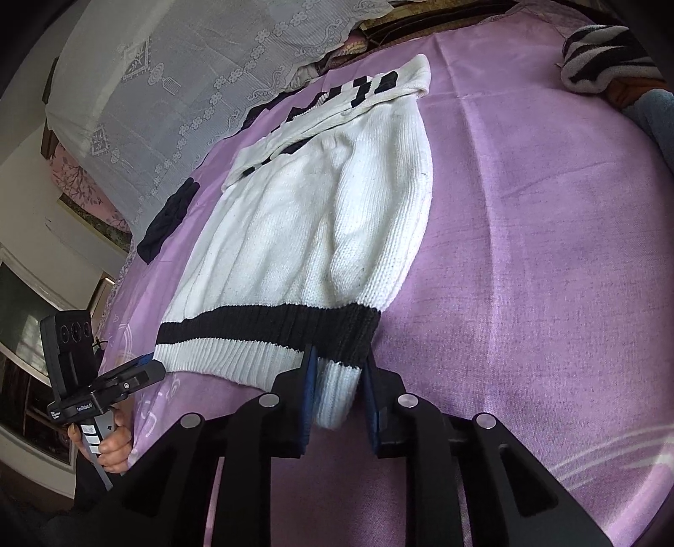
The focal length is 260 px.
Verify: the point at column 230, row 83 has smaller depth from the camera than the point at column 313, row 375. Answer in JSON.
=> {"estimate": false}
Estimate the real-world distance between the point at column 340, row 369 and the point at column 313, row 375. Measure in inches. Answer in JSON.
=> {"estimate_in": 0.4}
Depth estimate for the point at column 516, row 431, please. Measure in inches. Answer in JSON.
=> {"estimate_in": 2.5}
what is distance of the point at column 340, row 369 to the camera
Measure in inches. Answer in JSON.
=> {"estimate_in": 4.0}
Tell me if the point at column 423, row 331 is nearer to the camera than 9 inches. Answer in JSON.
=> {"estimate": true}
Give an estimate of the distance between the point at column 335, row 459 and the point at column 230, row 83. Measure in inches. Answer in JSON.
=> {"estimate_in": 37.0}
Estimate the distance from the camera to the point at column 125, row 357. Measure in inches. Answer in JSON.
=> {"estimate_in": 12.0}
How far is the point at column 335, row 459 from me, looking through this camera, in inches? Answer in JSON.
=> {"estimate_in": 3.6}
